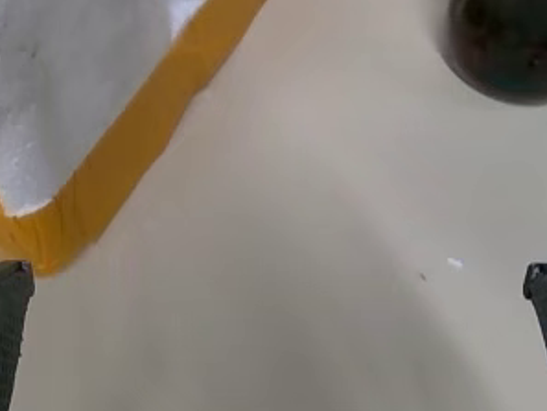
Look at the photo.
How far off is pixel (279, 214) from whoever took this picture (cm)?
21.4 cm

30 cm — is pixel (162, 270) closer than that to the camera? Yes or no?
Yes

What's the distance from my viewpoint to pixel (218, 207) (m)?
0.215 m

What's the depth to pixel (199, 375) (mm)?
186 mm

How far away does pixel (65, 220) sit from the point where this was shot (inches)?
7.6 in

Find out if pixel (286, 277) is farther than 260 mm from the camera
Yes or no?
No

